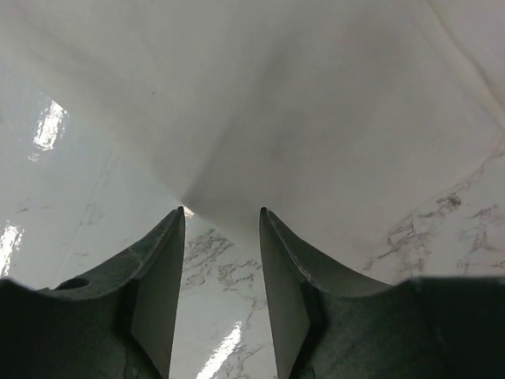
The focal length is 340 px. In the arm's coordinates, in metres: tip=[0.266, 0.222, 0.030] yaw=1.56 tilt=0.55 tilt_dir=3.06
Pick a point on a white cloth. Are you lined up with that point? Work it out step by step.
White cloth: pixel (326, 94)
Spot straight below the gripper: (219, 202)
Gap right in the picture ~ 0.047 m
Gap up in the picture ~ 0.052 m
Picture right, in the arm's axes = (cos(yaw), sin(yaw)) = (cos(1.56), sin(1.56)) = (0.011, 1.000)
Picture up, in the arm's axes = (-sin(yaw), cos(yaw)) = (-1.000, 0.011)
Move = gap right * picture right + gap up * picture up = 0.047 * (0.011, 1.000) + 0.052 * (-1.000, 0.011) = (-0.051, 0.048) m
Goal = tip + move = (0.266, 0.222) + (-0.051, 0.048) = (0.215, 0.270) m
Length of the move = sqrt((-0.051)**2 + 0.048**2) = 0.070 m
Lined up (within 0.02 m)? 0.070 >= 0.02, so no
